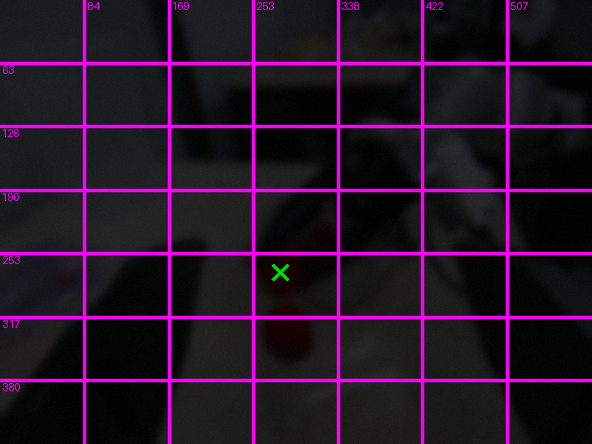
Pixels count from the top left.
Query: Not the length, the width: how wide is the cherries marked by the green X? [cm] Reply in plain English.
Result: It measures about 2.4 centimetres.
